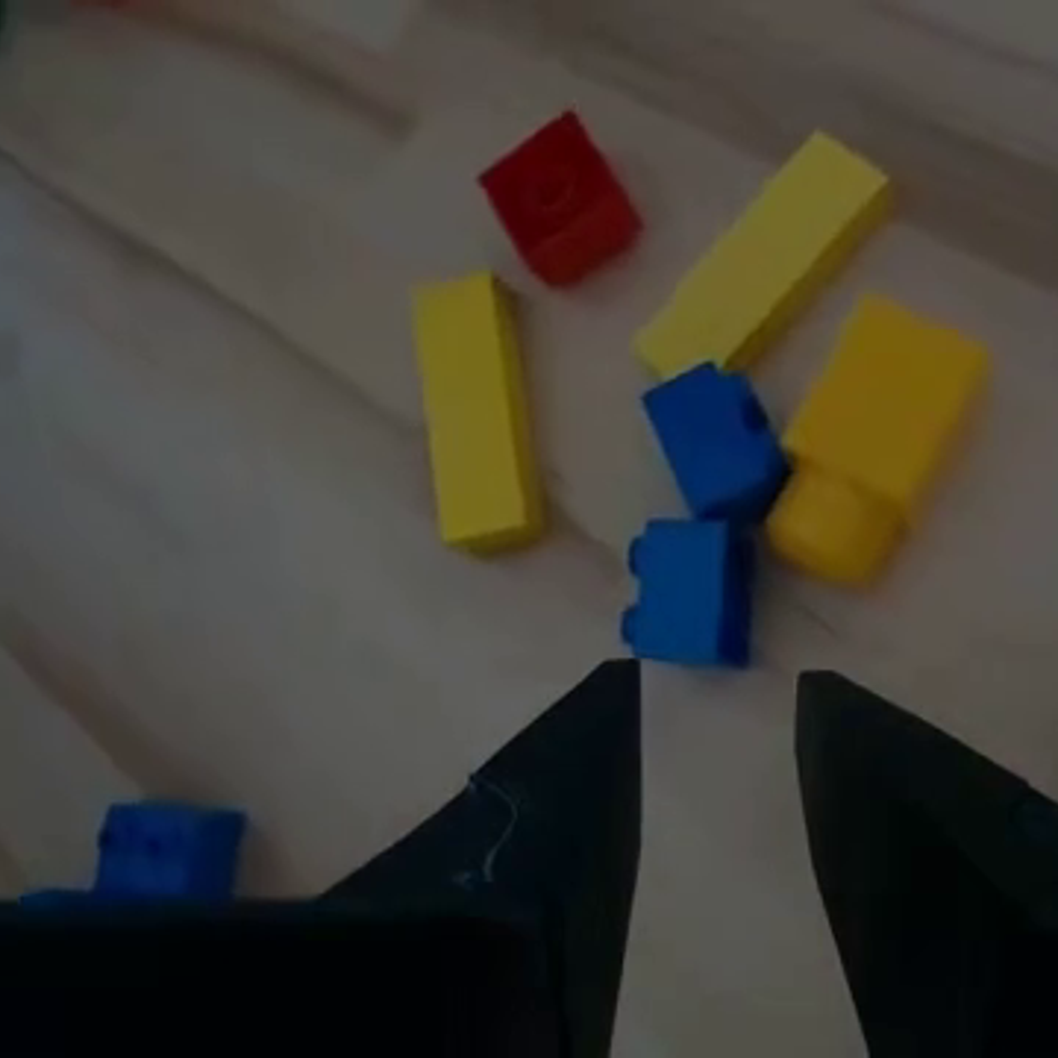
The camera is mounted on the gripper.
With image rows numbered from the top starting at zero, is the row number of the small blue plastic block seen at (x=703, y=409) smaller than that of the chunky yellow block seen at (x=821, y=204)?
no
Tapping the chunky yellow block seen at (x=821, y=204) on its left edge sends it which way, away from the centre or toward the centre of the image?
away from the centre
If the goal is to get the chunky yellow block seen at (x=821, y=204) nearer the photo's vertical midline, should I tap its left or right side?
right
